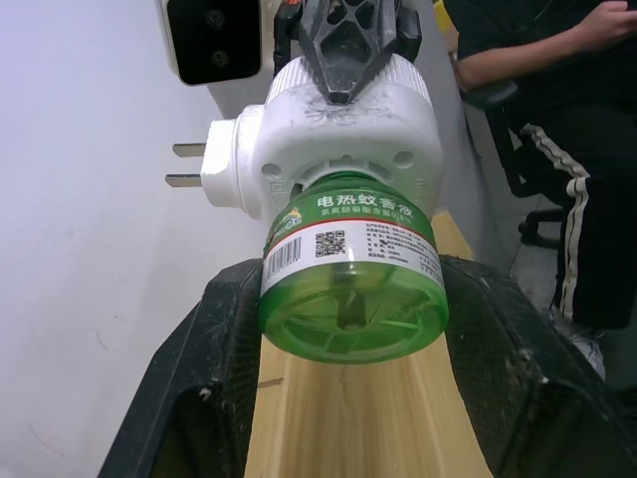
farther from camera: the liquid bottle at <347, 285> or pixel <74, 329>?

Given the liquid bottle at <347, 285> and pixel <74, 329>, the farther one from the lens is pixel <74, 329>.

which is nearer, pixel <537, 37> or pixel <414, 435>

Between pixel <537, 37> and pixel <414, 435>, the one closer to the camera is pixel <414, 435>.

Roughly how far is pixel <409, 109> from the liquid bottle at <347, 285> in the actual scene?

Pixel <409, 109> and the liquid bottle at <347, 285> sit about 0.051 meters from each other.

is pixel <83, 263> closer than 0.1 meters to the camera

nope

